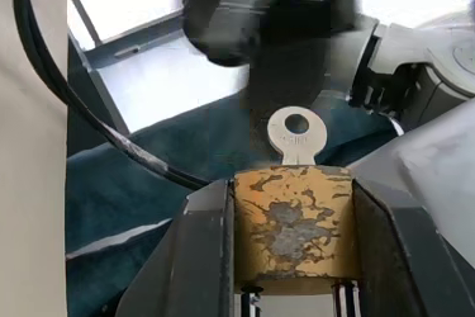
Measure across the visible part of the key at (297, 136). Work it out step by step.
True span ≈ 1.3 cm
Edges: (269, 136), (326, 136)
Span in the image = 326 − 269 = 57 px
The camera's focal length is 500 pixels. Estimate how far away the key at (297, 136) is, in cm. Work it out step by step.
Depth = focal length × true span ÷ span in the image = 500 × 1.3 ÷ 57 = 11.4 cm
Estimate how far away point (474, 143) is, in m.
0.251
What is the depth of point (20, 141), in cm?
23.8
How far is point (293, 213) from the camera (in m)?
0.092
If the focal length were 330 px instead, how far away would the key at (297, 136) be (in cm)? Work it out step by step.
Depth = focal length × true span ÷ span in the image = 330 × 1.3 ÷ 57 = 7.5 cm
